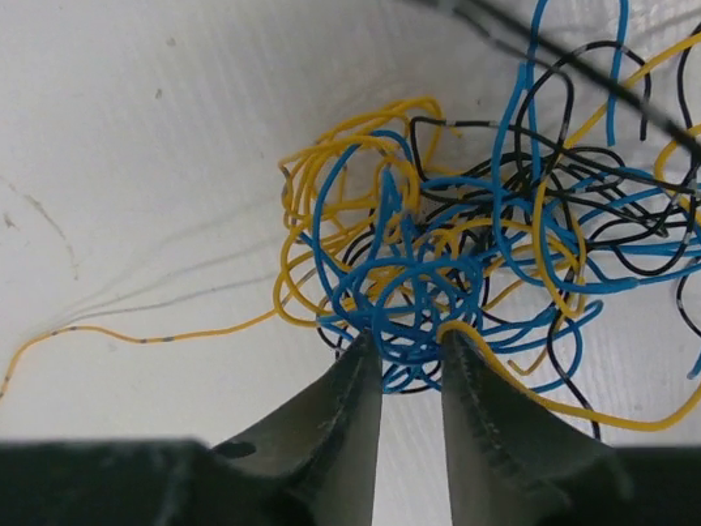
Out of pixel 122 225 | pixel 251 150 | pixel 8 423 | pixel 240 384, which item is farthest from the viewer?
pixel 8 423

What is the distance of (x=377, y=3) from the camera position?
0.154 metres

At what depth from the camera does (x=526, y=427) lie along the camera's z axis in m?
0.078

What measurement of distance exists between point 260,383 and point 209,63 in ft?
0.407

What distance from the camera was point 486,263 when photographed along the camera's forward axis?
0.546ft

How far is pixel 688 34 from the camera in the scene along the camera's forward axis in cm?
13.7

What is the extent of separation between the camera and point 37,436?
286mm

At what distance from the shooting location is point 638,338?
18.2cm

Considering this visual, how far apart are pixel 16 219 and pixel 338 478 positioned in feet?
0.641

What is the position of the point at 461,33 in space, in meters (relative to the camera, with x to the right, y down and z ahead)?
(0.030, -0.063, 0.152)

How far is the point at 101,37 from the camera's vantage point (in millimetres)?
180

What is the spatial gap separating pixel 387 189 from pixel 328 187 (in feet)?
0.070

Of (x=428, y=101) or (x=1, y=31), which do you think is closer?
(x=428, y=101)

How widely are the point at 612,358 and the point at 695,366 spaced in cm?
2.8

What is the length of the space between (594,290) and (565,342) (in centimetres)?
2.9

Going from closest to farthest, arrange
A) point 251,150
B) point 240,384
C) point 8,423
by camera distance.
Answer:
point 251,150 → point 240,384 → point 8,423

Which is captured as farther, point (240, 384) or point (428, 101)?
point (240, 384)

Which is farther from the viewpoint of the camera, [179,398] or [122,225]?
[179,398]

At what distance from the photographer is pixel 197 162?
192 millimetres

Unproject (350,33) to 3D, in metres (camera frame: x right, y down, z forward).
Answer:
(0.000, -0.064, 0.160)

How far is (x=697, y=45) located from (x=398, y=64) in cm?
8.0

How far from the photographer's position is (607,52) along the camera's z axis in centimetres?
14.4

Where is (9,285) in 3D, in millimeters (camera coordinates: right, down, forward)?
(-135, 9, 240)
